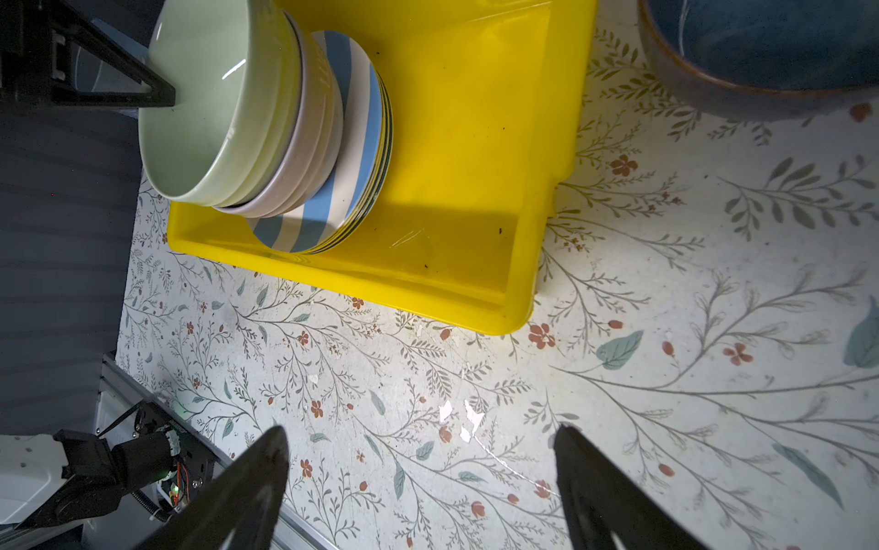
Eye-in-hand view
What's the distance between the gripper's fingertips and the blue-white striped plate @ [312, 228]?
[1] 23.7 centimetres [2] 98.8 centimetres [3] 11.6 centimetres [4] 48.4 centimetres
1
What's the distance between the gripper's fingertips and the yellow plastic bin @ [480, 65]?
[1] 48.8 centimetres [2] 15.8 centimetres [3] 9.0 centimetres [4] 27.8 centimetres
4
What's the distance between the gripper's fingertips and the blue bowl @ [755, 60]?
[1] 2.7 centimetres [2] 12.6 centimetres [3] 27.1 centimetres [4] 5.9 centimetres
3
